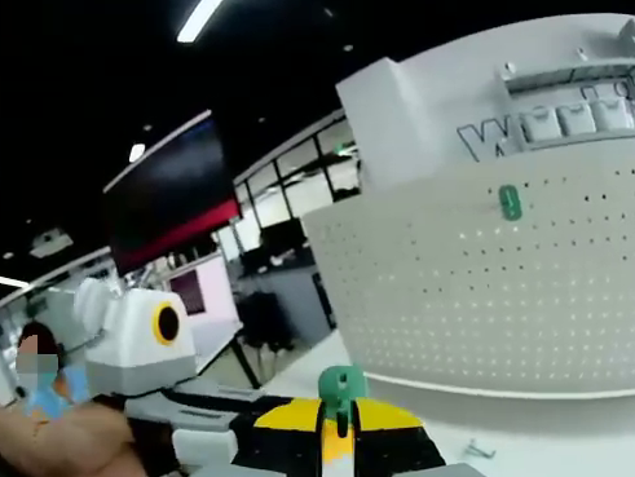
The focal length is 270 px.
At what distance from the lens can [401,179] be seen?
264.9cm

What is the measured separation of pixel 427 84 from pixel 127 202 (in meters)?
2.837

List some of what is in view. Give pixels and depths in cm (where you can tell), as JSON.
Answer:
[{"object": "pegboard", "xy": [539, 288], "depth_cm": 26.4}, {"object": "green plate", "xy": [336, 388]}]

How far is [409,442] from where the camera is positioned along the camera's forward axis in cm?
6.5

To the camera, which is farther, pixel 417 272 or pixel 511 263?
pixel 417 272

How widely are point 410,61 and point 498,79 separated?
48.51 inches

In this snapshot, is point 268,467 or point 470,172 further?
point 470,172

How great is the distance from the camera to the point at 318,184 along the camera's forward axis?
4338 mm

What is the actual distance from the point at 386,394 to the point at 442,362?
137 mm

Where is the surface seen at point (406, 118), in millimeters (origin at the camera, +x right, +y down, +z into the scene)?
(853, -1219, 2441)

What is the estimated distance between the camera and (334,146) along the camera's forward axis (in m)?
3.930

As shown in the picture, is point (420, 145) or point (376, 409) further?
point (420, 145)

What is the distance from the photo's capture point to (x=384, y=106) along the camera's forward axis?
2.548 meters

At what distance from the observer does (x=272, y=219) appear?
5.364 m

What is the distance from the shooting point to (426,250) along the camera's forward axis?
37.5 centimetres

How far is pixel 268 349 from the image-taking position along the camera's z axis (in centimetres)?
270.5

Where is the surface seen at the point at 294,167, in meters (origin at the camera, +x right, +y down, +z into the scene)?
(-0.406, -1.227, 4.604)

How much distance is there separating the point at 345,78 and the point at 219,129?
261.9 centimetres
